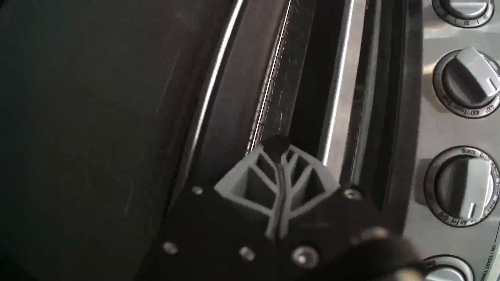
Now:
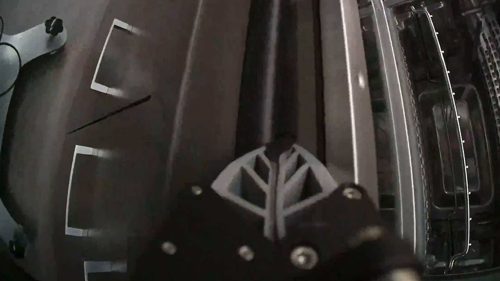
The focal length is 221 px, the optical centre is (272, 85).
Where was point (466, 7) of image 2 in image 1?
hidden
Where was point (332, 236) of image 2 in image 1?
on the gripper
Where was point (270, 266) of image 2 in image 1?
on the gripper
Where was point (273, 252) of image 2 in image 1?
on the gripper
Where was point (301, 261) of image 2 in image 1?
on the gripper
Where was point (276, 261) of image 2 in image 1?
on the gripper
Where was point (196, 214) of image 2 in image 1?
on the gripper
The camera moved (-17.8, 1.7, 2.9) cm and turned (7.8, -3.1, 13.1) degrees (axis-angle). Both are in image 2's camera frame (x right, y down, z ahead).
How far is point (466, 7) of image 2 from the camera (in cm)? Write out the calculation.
Match in image 1: hidden, so can't triangulate
Depth by eye ≈ 24.6 cm
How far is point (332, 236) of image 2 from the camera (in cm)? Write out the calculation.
Match in image 1: it moves with the camera, so can't triangulate
Depth by eye ≈ 5.5 cm
